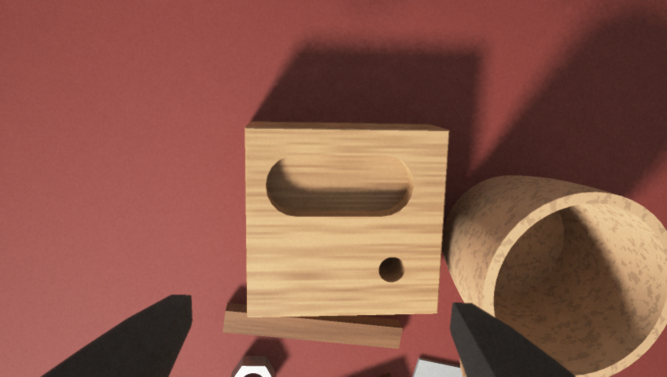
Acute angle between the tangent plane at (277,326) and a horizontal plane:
0°
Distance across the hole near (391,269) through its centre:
1 cm
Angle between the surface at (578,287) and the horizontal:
84°
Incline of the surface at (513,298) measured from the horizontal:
81°
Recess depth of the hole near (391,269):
2 cm
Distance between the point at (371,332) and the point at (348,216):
7 cm
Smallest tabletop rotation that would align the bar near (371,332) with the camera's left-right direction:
9°
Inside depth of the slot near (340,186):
1 cm
